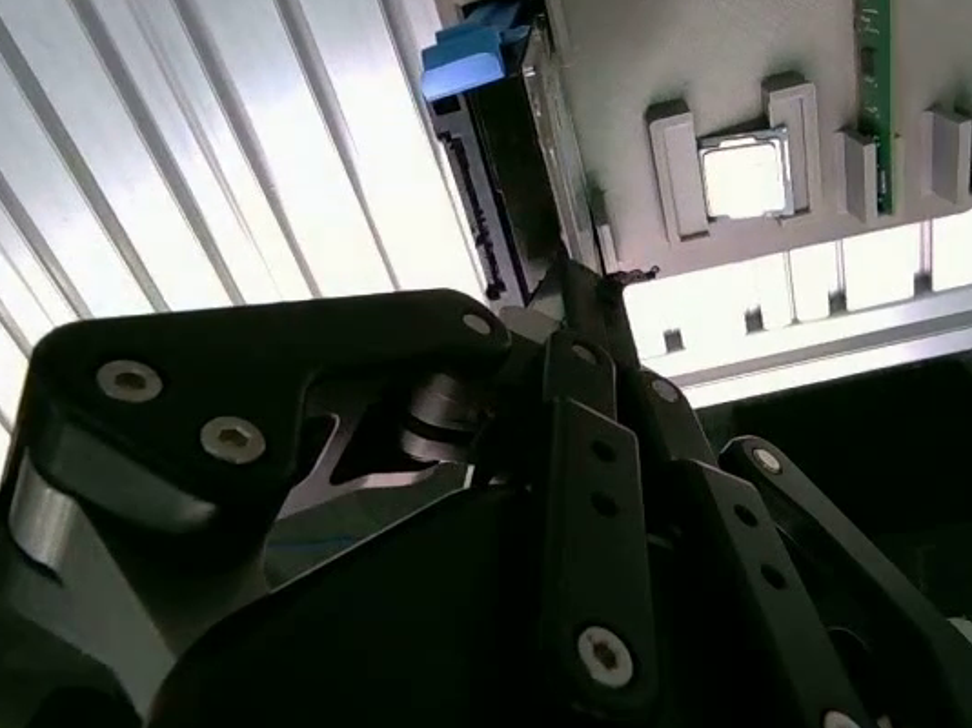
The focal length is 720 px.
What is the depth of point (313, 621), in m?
0.063
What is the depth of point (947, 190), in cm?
29.1
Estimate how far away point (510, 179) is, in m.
0.160
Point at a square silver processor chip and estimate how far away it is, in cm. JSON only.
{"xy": [743, 166], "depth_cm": 29.4}
